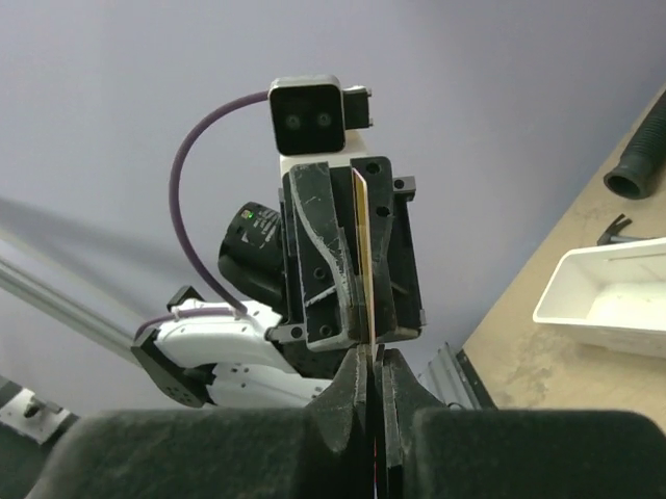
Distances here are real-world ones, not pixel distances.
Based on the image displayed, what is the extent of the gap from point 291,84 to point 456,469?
0.259m

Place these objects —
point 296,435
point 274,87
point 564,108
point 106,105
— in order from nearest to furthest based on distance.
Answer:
point 296,435 → point 274,87 → point 564,108 → point 106,105

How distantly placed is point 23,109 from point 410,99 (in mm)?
599

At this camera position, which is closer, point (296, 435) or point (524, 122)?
point (296, 435)

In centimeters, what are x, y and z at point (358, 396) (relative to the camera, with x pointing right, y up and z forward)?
(0.5, -3.1, 9.3)

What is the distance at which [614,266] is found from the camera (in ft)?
1.501

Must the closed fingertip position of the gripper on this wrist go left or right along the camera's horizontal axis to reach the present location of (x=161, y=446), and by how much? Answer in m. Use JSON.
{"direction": "left", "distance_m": 0.027}

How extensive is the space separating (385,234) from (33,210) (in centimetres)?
77.6

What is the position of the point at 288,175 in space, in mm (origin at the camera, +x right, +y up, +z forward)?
(-25, 43, 265)

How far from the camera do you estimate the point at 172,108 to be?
73.1 cm

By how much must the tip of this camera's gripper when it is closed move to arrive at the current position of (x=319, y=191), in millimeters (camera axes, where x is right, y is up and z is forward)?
(-21, 58, 92)

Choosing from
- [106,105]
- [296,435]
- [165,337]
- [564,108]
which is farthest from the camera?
[106,105]

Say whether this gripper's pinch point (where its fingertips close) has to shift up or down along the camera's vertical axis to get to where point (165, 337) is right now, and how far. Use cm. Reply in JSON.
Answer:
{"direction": "down", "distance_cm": 6.1}

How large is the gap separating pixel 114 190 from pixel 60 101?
0.151m

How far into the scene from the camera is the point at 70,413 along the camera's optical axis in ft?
3.508

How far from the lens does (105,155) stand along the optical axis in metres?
0.756

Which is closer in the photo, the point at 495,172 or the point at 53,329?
the point at 495,172

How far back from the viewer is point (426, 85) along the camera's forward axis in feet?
2.291

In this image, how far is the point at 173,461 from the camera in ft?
0.106

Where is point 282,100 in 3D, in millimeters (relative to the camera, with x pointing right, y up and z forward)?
(-28, 85, 263)

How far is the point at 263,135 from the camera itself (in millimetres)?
720

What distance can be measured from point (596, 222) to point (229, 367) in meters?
0.520

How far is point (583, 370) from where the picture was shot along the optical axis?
46.1cm

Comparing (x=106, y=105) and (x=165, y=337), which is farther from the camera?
(x=106, y=105)

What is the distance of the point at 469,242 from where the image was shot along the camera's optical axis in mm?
750

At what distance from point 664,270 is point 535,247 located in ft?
1.095

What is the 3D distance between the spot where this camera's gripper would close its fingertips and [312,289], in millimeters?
88
